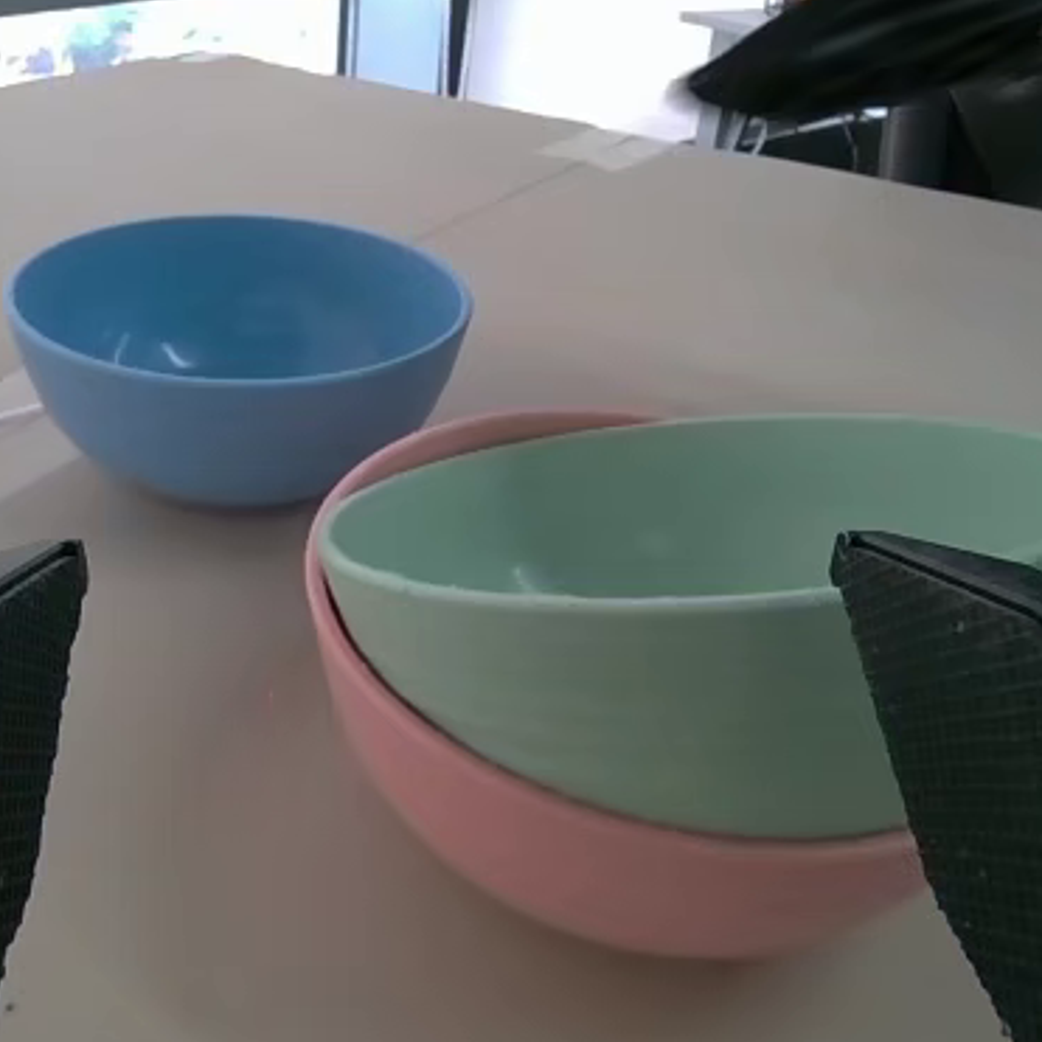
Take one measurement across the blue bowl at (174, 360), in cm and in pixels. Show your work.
Actual size ≈ 12.2 cm
Edge pixels: (23, 360), (453, 360)
Size in the image = 453 - 23 = 430 px
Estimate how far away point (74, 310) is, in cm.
36.9
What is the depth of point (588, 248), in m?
0.583
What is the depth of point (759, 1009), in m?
0.198
